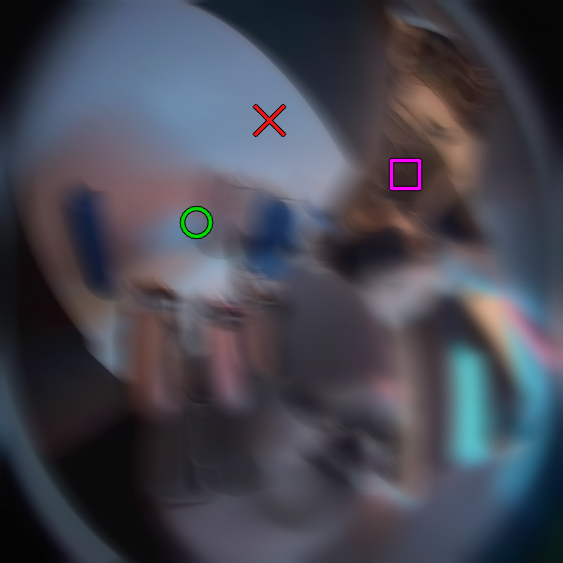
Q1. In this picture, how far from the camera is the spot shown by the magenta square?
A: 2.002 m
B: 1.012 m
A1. B: 1.012 m

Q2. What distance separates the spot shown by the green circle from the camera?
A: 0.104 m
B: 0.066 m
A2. A: 0.104 m

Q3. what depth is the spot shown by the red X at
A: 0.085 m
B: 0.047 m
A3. A: 0.085 m

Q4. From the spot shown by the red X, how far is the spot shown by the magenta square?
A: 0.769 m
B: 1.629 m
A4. B: 1.629 m

